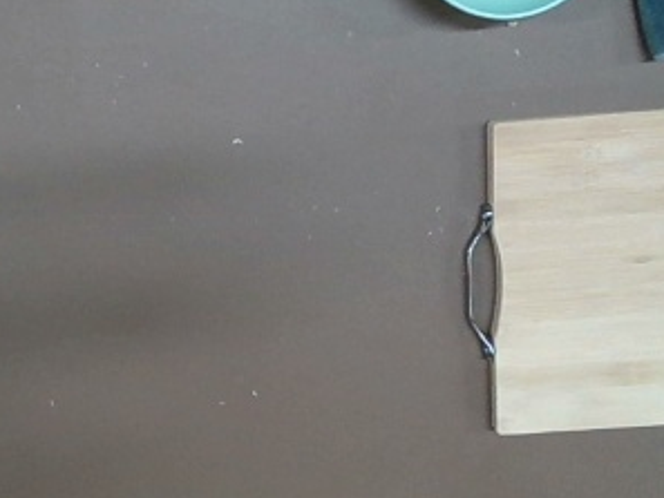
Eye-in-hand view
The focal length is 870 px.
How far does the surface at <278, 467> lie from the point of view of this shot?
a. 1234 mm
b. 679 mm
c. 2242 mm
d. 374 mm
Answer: b
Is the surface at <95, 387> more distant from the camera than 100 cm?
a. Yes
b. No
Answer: b
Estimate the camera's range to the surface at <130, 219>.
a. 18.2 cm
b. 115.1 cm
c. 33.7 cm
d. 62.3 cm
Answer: d
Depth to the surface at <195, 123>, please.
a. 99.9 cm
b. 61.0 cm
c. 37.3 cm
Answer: b
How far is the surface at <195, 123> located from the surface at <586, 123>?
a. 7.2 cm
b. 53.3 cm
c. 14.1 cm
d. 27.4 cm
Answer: d
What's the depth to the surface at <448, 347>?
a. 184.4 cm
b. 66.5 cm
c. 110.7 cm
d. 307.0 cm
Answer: b
